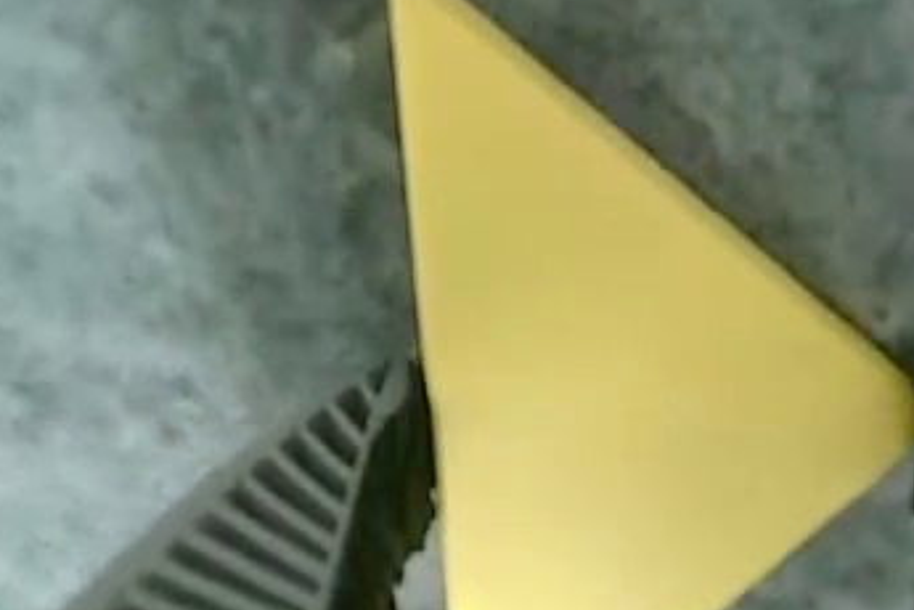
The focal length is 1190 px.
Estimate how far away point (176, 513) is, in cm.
9.8
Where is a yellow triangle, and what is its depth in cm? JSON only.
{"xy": [655, 409], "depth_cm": 11.2}
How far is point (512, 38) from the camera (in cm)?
10.3
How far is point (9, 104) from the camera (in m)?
0.105
